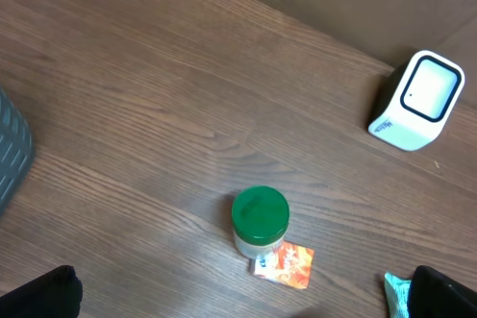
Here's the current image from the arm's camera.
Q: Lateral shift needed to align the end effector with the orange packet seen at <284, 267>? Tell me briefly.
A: Taken left-right from the claw, the orange packet seen at <284, 267> is located 6.9 cm right.
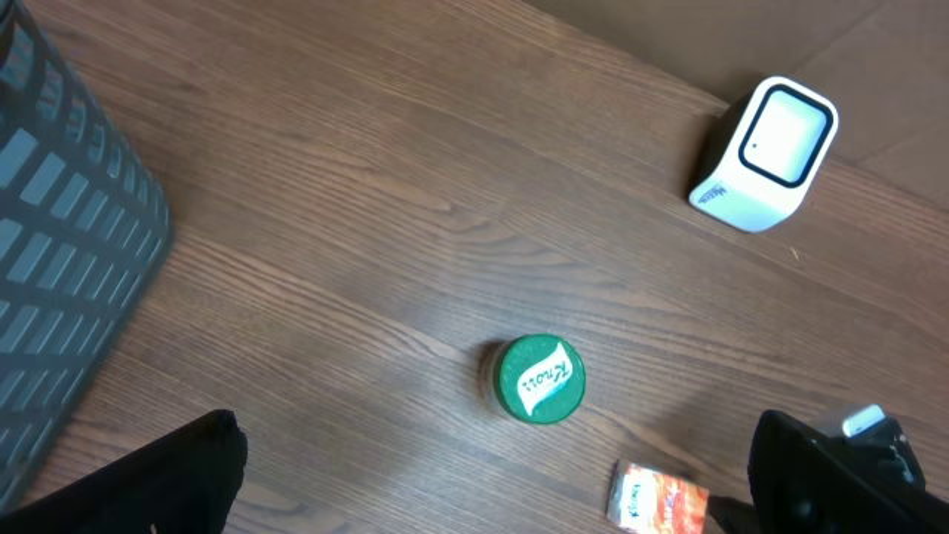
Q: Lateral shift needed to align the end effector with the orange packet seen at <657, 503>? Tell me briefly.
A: Taken left-right from the claw, the orange packet seen at <657, 503> is located 15.2 cm right.
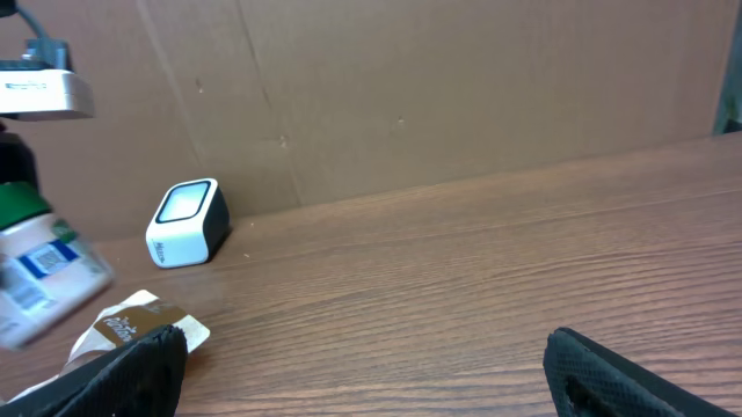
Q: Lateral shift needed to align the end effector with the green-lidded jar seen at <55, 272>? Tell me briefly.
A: Taken left-right from the claw, the green-lidded jar seen at <55, 272> is located 18.8 cm left.
